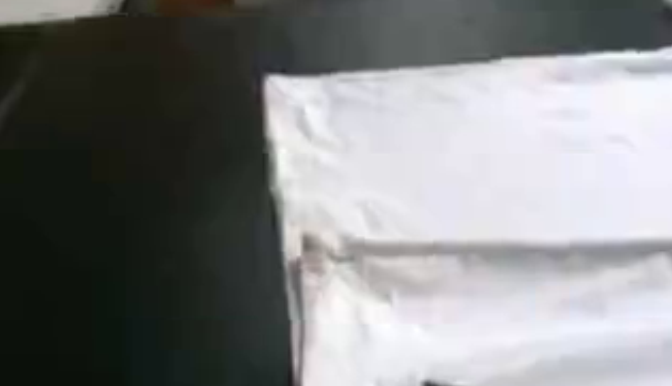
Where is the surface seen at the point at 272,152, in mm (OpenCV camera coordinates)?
(-43, -26, 463)

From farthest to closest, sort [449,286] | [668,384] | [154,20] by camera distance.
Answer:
[154,20]
[449,286]
[668,384]

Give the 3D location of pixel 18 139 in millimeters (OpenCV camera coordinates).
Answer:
(-231, -38, 499)

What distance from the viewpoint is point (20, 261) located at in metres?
0.382

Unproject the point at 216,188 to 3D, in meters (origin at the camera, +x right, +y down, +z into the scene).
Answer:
(-0.075, -0.002, 0.435)

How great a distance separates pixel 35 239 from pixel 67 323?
8.2 centimetres

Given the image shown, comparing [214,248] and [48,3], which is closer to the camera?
[214,248]

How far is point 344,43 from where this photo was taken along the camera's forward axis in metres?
0.616

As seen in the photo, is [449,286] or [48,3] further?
[48,3]

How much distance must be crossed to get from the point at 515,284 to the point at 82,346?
208 mm

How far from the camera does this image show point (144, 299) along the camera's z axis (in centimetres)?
35.1

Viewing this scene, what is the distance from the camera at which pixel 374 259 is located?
0.354 metres

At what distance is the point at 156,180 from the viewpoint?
1.469ft

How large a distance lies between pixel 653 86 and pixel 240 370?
1.196 ft

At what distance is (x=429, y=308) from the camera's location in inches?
12.86

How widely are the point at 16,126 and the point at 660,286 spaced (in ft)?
1.451

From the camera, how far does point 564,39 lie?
1.968 feet

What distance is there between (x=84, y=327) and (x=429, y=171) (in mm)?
215

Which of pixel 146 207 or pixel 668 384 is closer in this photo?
pixel 668 384

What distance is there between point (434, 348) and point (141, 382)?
0.425 feet

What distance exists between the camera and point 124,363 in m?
0.315

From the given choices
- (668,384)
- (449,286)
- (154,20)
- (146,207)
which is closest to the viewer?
(668,384)

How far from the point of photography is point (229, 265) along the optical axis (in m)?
0.372
